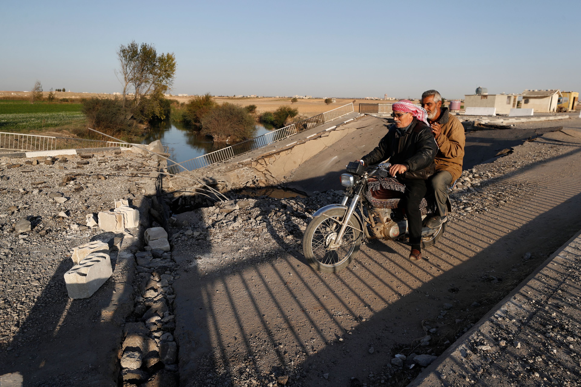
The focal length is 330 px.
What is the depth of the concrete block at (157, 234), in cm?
537.1
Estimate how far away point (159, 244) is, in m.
5.176
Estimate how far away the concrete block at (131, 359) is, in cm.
284.6
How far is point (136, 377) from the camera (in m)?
2.744
